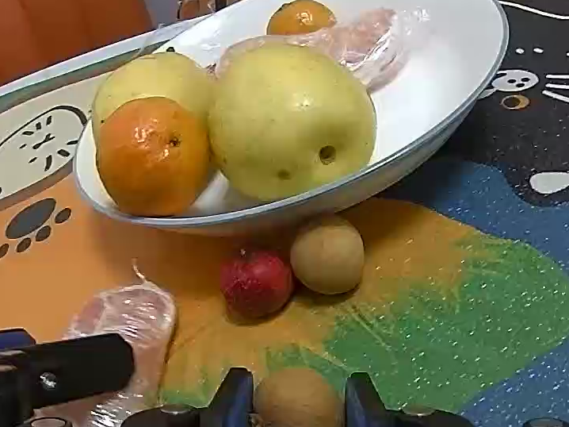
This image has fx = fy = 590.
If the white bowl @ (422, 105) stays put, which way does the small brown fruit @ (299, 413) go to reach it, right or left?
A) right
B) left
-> A)
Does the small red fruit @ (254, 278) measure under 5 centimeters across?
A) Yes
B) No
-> A)
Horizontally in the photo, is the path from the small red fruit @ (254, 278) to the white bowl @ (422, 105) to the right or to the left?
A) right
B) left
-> A)
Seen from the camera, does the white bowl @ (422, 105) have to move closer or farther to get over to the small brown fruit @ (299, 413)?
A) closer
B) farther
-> A)
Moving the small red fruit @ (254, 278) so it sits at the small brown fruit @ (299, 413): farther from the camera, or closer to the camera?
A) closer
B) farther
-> A)
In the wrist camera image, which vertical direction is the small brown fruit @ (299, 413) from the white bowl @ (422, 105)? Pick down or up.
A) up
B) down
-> B)
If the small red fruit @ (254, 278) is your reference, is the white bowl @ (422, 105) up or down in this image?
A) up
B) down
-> A)
